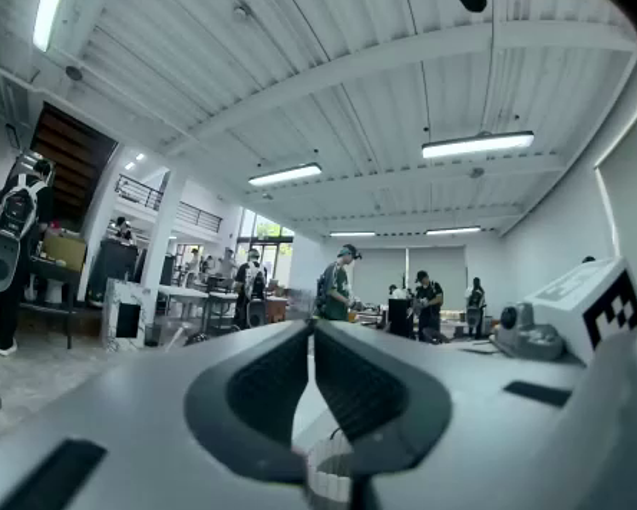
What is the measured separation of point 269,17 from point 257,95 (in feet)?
2.524

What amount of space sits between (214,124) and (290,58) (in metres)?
1.165

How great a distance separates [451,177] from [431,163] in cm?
33.6

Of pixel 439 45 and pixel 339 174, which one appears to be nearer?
pixel 439 45

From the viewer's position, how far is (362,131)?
213.7cm

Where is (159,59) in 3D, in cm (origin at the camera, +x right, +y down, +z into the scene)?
(-144.8, -169.4, 116.0)

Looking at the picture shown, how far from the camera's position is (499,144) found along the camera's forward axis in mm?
1566

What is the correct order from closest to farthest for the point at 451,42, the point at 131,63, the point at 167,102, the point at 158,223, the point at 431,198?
the point at 451,42 → the point at 131,63 → the point at 167,102 → the point at 158,223 → the point at 431,198

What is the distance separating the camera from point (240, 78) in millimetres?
1482

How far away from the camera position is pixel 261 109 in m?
1.697

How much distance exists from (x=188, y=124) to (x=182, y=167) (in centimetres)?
93.8

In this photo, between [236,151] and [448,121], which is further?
[236,151]

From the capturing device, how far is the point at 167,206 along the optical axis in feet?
8.987

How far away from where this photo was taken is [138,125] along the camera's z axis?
2.036 metres

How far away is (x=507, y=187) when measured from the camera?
9.414ft

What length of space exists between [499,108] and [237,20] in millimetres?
2489

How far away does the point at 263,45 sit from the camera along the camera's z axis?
1.158 metres

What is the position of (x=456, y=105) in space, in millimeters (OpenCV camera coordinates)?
(1372, -1375, 1569)

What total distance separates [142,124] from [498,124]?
4390 mm

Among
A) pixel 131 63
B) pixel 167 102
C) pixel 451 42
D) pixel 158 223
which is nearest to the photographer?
pixel 451 42

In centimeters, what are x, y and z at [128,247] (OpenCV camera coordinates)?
(-271.4, 0.9, 250.1)

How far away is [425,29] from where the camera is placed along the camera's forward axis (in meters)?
0.921

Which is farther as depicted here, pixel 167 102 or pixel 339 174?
pixel 339 174
